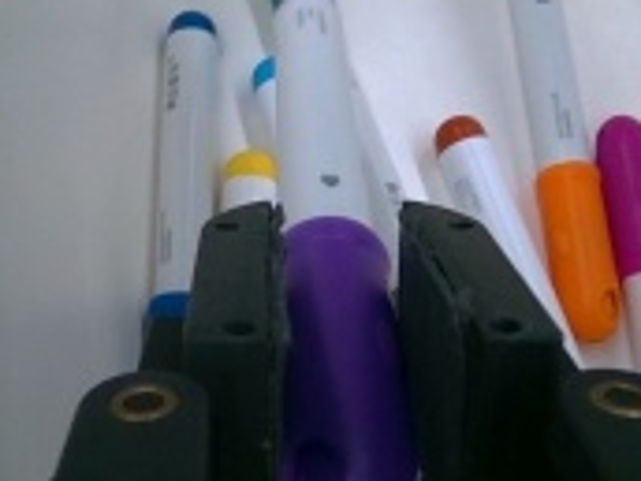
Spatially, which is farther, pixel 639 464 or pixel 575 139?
pixel 575 139

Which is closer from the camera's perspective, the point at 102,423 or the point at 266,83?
the point at 102,423

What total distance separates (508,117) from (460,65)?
2.2 centimetres

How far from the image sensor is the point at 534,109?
232mm

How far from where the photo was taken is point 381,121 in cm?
23.8

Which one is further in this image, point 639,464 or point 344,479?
point 344,479

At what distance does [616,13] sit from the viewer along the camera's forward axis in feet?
0.844

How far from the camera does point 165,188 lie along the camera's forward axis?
0.208 metres

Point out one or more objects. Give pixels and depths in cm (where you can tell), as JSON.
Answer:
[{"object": "glossy purple-capped marker", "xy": [329, 270]}, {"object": "blue-ended white marker", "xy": [184, 158], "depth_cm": 21.0}]

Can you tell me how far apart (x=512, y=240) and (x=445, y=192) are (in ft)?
0.087

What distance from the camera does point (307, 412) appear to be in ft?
0.302

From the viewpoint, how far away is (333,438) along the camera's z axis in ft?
0.294

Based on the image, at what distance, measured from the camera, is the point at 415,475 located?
9.1 cm

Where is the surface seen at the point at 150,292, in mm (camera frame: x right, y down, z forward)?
(-42, 13, 197)

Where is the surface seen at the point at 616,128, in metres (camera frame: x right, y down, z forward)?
(0.081, -0.031, 0.227)

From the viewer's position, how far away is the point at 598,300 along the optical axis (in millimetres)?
208

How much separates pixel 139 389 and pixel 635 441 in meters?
0.041

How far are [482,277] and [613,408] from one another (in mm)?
19
